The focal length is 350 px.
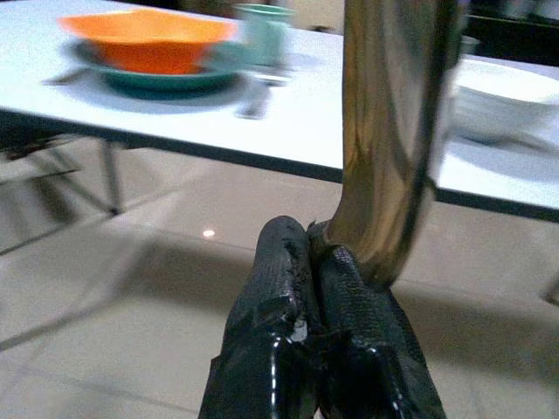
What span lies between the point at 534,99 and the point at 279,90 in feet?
1.029

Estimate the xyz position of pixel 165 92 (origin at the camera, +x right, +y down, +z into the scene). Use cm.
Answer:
(-13.4, -13.5, 41.7)

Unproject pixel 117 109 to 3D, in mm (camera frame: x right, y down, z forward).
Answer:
(-172, -103, 374)

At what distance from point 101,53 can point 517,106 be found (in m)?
0.442

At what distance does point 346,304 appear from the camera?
0.064 m

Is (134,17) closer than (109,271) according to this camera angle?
Yes

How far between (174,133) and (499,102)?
329 millimetres

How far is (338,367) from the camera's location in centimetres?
6.0

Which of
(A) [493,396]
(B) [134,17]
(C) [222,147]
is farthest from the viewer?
(A) [493,396]

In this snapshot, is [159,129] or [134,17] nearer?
[159,129]

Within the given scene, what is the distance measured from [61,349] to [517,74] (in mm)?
1035

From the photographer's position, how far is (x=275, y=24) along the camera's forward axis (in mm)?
524

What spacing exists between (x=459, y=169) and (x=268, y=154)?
198mm

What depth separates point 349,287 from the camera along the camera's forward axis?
0.218ft

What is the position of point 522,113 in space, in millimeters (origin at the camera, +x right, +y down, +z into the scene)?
(253, -96, 359)

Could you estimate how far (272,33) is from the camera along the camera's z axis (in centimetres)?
53.0

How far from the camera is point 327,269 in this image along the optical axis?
7.2 cm

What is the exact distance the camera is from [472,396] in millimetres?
832

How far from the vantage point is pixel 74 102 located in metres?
0.374

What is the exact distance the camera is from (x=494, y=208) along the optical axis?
32.1 centimetres

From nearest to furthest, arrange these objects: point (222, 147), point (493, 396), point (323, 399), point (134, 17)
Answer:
point (323, 399), point (222, 147), point (134, 17), point (493, 396)

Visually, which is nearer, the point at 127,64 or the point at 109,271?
the point at 127,64

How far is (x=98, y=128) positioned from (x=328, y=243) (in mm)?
335
